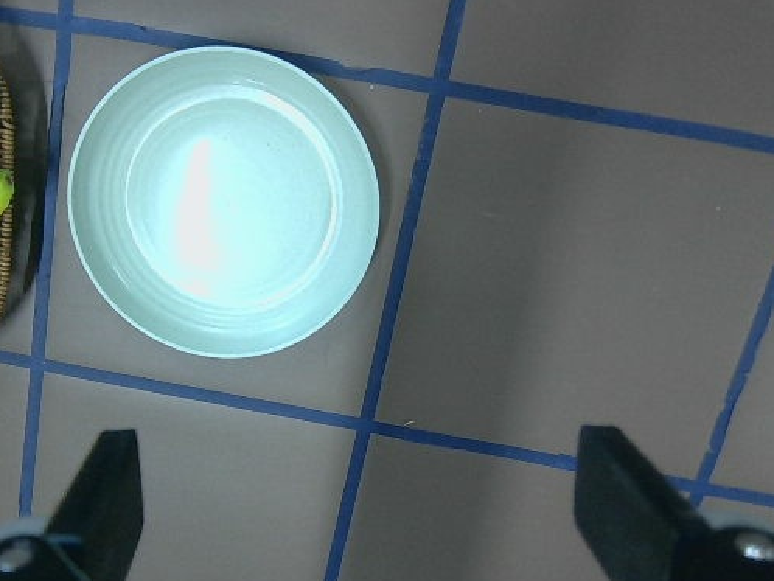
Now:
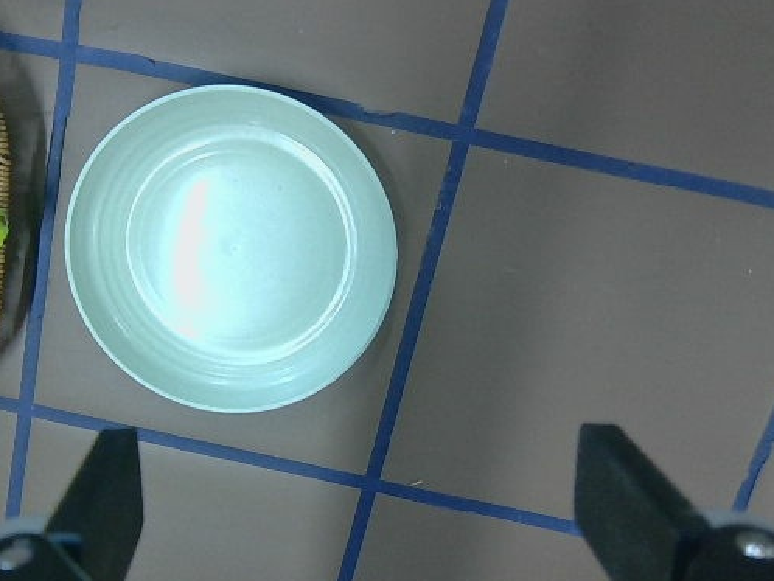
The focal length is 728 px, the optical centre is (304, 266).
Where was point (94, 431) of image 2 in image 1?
[102, 383]
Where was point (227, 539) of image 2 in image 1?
[231, 483]
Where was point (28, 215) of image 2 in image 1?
[33, 179]
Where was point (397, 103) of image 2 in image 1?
[375, 59]
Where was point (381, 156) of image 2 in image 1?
[362, 110]
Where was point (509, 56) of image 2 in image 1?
[479, 10]
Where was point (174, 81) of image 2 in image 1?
[165, 46]
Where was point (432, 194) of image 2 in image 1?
[412, 145]
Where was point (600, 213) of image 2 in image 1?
[572, 158]
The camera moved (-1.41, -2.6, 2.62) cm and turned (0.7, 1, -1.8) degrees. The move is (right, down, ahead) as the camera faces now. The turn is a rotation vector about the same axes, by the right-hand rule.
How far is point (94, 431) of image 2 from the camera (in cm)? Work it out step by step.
Same point in image 1: (102, 383)
Lens distortion: small
Corrected for the turn = (102, 383) rotated by (-0.7, -1, 1.8) degrees = (84, 386)
Disparity in y = 386 - 431 = -45 px
Pixels from centre = 386 - 266 = 120 px
Depth = (focal length · move down - pixels from centre · move ahead) / disparity = (728 · (-2.6) - 120 · 2.62) / (-45) = (-1892.8 - 314.4) / (-45) = -2207.2 / (-45) = 49.0 cm
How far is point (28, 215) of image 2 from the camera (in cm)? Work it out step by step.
Same point in image 1: (33, 179)
Lens distortion: small
Corrected for the turn = (33, 179) rotated by (-0.7, -1, 1.8) degrees = (22, 179)
Disparity in y = 179 - 215 = -36 px
Pixels from centre = 179 - 266 = -87 px
Depth = (focal length · move down - pixels from centre · move ahead) / disparity = (728 · (-2.6) - (-87) · 2.62) / (-36) = (-1892.8 - (-227.94)) / (-36) = -1664.86 / (-36) = 46.2 cm
